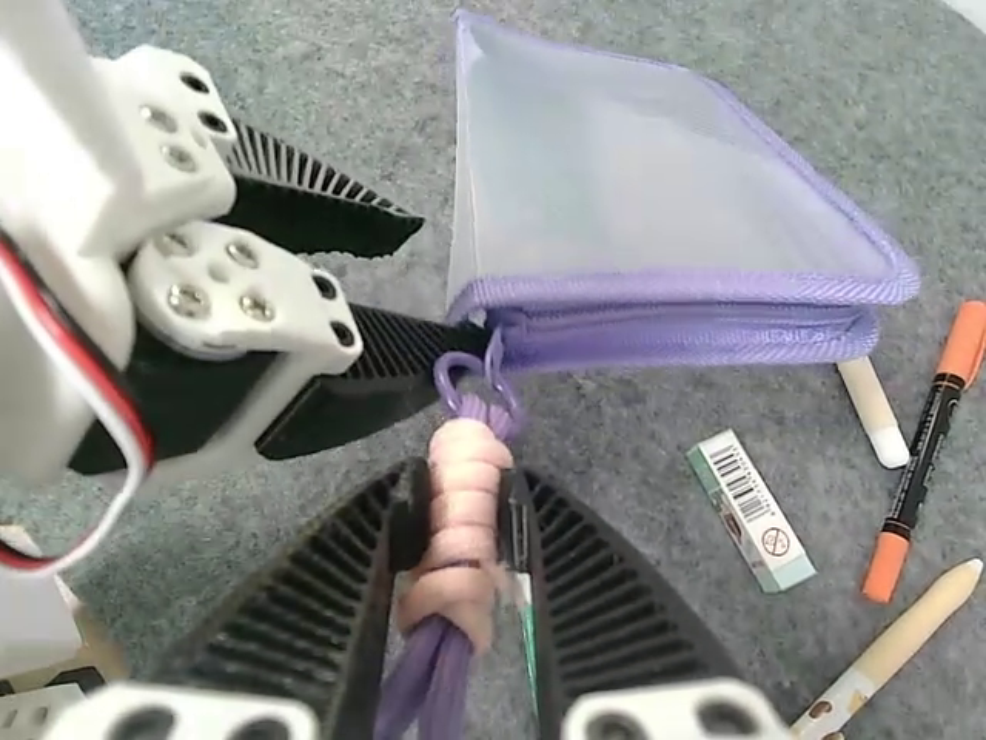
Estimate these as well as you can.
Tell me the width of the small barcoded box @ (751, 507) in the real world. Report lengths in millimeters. 21 millimeters
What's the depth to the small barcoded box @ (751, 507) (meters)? 0.254 meters
